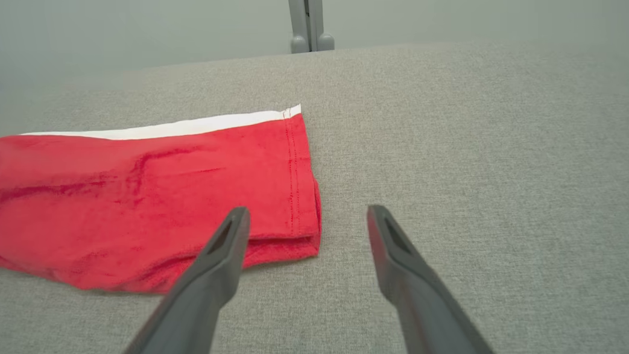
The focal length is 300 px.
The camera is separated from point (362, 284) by 197 millimeters.
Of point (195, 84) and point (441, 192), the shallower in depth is point (441, 192).
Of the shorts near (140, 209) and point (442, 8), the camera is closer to the shorts near (140, 209).
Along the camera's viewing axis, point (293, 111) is 287 millimeters out.
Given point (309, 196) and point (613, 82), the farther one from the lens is point (613, 82).
